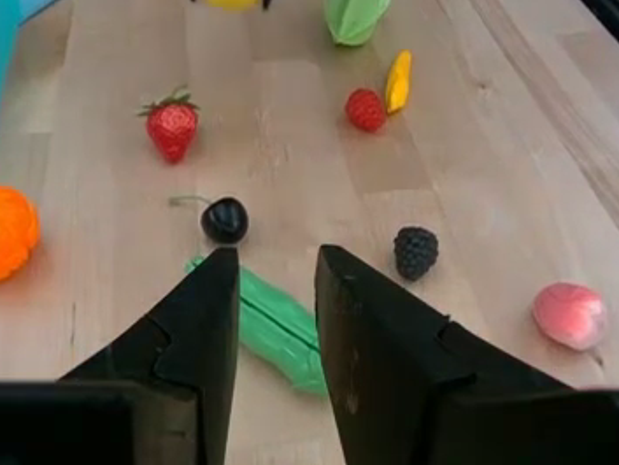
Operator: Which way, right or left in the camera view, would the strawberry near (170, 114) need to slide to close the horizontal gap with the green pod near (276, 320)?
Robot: right
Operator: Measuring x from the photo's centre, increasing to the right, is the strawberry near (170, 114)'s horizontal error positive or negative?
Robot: negative
